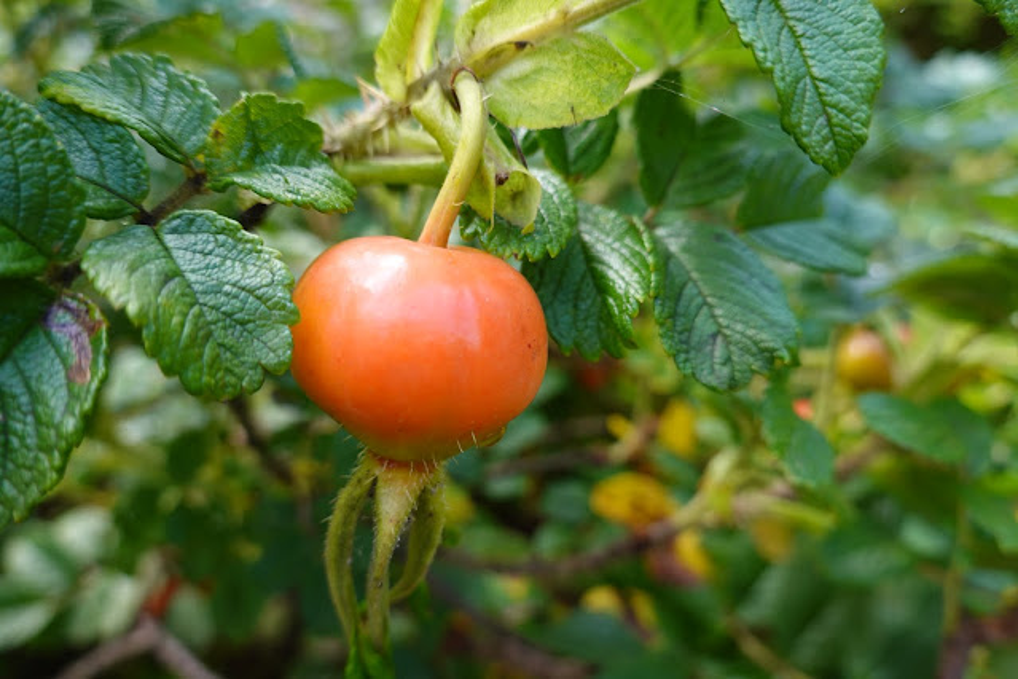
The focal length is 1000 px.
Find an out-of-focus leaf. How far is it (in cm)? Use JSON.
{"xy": [142, 101], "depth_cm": 10.6}
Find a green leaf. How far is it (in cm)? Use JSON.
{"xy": [201, 298], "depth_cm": 9.5}
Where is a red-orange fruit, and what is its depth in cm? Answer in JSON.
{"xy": [416, 345], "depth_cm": 9.1}
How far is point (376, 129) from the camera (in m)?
0.118
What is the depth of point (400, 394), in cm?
9.2
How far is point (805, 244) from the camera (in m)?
0.151
